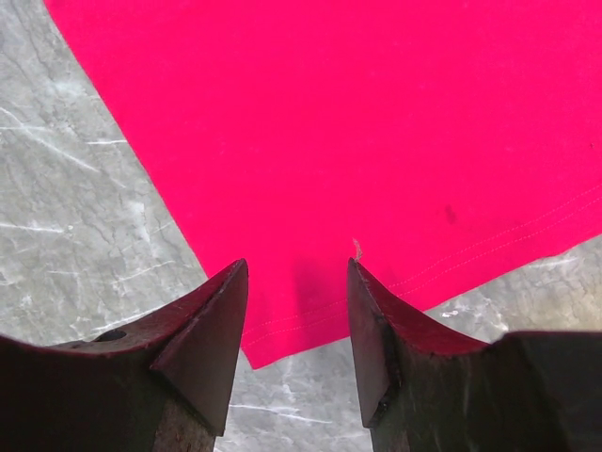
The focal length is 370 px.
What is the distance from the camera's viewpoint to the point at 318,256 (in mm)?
203

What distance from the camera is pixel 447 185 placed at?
0.193 m

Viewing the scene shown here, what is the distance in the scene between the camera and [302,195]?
0.196 metres

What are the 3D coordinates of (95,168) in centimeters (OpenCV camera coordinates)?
(-11.2, -2.9, 19.3)

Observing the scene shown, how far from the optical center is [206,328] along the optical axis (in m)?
0.093

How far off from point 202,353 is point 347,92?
0.143 meters

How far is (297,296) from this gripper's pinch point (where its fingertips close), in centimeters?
6.3

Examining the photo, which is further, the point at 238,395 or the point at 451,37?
the point at 238,395

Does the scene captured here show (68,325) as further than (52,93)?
Yes

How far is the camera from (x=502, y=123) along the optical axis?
18.6cm

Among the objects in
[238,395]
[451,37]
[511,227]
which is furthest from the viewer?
[238,395]

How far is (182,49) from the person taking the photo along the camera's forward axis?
17.9cm

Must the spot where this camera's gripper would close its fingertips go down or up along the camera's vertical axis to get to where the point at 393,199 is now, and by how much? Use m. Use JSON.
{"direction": "up", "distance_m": 0.032}

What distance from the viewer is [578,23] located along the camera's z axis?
6.85 inches

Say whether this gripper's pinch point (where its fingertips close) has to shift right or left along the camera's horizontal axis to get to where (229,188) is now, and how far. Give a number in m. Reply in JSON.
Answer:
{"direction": "left", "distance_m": 0.036}

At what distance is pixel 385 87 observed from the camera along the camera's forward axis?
183mm

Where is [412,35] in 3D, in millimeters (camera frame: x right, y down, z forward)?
(50, -91, 177)

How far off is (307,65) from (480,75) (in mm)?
86

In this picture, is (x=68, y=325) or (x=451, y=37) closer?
(x=451, y=37)

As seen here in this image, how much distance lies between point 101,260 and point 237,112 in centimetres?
11.2

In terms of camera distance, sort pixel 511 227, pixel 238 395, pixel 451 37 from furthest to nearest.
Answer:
1. pixel 238 395
2. pixel 511 227
3. pixel 451 37

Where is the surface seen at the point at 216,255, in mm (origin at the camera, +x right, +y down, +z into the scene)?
(-50, 17, 204)

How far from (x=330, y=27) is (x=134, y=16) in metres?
0.094

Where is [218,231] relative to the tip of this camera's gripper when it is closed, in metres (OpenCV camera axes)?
(-0.043, -0.015, 0.051)

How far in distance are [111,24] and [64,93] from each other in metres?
0.042

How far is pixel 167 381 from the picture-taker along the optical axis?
2.69 inches

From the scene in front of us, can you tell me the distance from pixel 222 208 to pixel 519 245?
0.162 m
